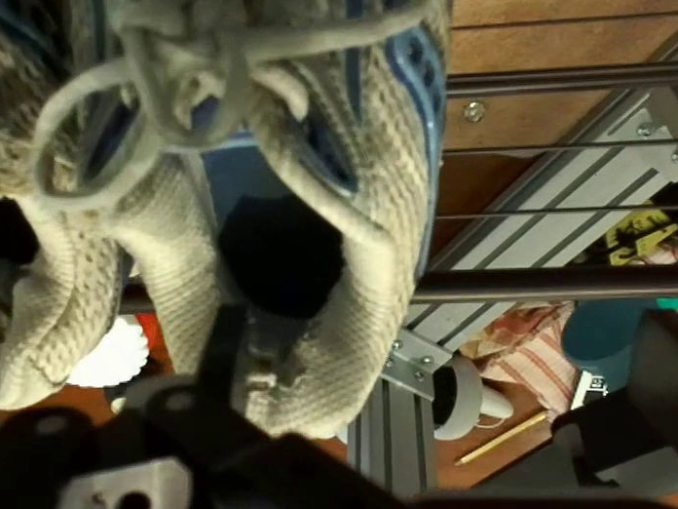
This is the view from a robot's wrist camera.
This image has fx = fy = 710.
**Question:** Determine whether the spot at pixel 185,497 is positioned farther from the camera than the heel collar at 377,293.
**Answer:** no

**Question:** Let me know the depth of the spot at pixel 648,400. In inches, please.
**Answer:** approx. 6.1 in

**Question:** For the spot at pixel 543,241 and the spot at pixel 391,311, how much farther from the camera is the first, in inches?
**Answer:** approx. 18.1 in

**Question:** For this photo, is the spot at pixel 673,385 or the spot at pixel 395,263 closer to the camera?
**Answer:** the spot at pixel 673,385

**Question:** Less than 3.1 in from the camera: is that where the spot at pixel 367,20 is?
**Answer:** no

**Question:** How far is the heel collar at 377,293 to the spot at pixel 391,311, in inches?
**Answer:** approx. 0.4 in

